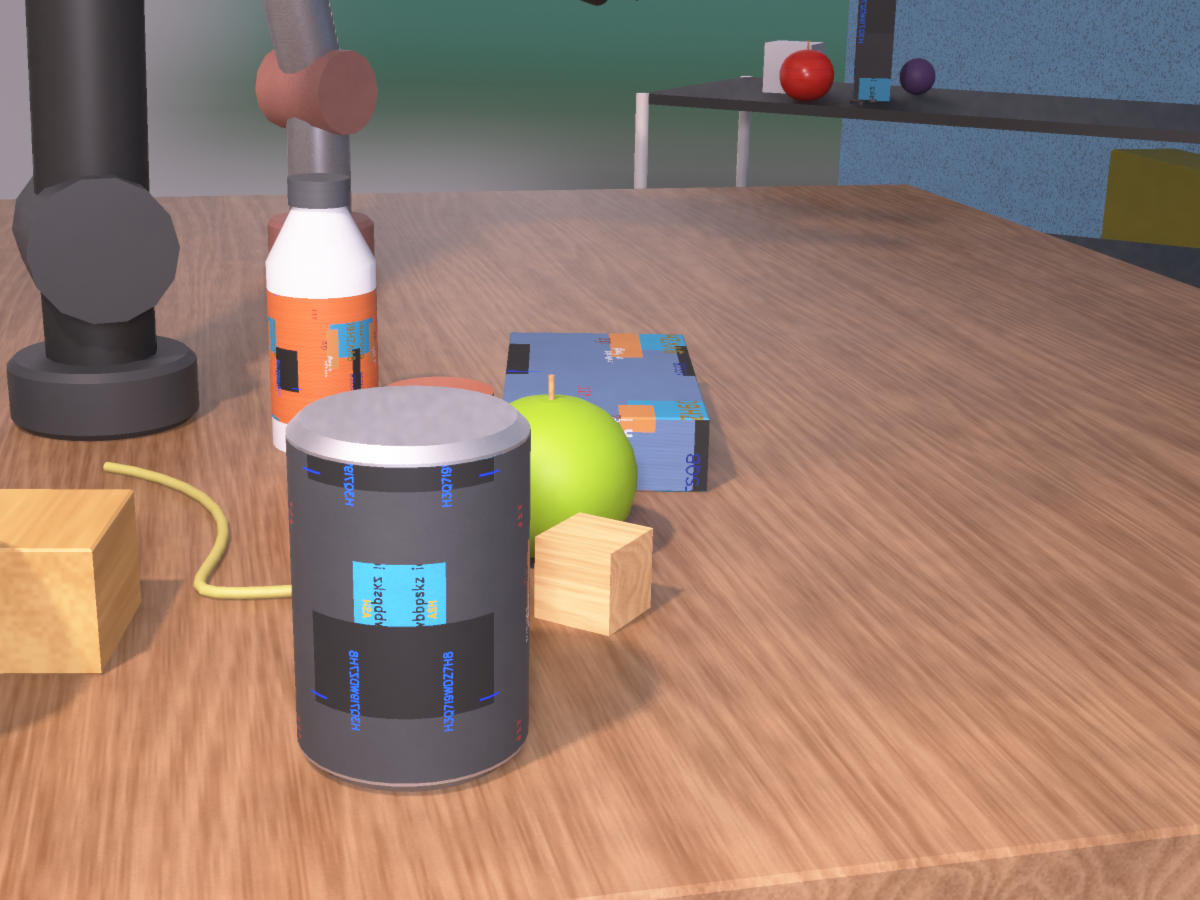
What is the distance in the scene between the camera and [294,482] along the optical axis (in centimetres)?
48.8

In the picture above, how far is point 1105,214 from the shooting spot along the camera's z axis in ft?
11.766

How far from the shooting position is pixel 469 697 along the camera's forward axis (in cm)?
49.6

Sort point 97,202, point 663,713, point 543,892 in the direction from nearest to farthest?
point 543,892
point 663,713
point 97,202

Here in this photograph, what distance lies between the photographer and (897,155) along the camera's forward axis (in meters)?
5.233

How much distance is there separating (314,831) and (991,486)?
42.6 cm

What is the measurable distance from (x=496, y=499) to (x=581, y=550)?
0.133m

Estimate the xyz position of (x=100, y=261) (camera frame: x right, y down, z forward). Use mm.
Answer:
(-246, -93, 815)

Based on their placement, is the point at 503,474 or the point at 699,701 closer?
the point at 503,474

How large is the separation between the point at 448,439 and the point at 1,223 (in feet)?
3.543

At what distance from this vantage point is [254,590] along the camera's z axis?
0.642 metres

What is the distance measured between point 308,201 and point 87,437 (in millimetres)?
168

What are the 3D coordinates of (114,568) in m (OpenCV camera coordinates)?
(-0.174, 0.043, 0.594)

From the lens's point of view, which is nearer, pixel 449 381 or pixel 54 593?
pixel 54 593

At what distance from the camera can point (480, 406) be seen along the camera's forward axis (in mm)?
511

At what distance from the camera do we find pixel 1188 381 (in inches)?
39.08

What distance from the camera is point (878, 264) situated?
1.328 m
